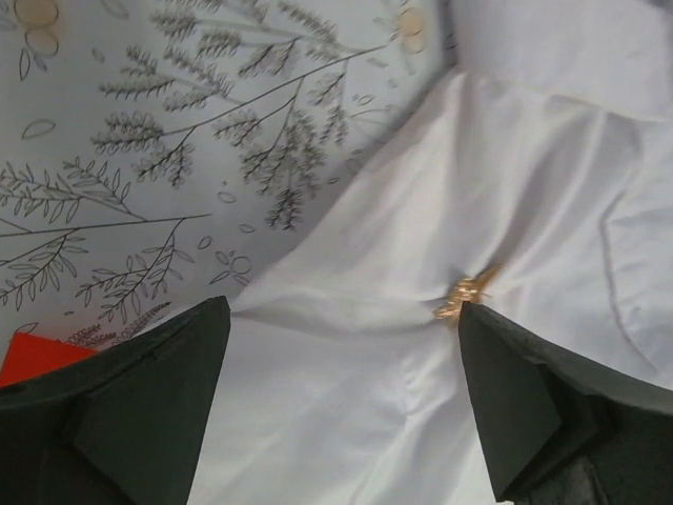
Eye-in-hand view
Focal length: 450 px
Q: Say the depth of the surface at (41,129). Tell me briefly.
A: About 16.3 cm.
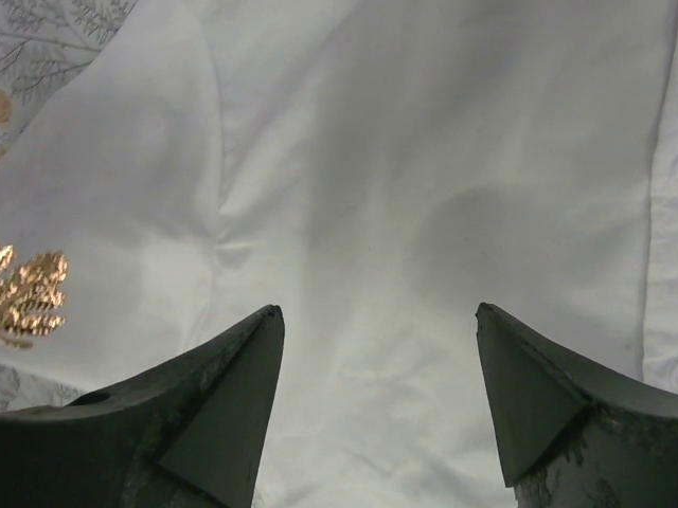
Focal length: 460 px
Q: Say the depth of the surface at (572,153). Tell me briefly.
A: About 16.1 cm.
